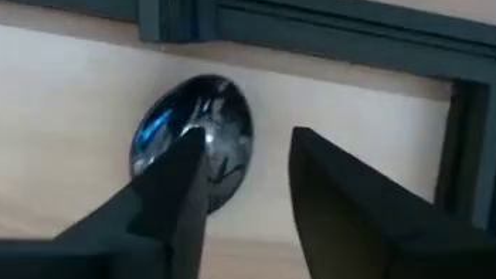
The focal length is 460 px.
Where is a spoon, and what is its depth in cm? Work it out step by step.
Position in the image: (204, 104)
Edges: (147, 112), (249, 160)
Span in the image = sqrt((249 - 147)^2 + (160 - 112)^2) = 113 px
True span: about 3.6 cm
Depth = focal length * true span / span in the image = 460 * 3.6 / 113 = 14.7 cm
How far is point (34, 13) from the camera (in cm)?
15.3
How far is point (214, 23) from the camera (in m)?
0.134
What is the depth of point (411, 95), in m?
0.161
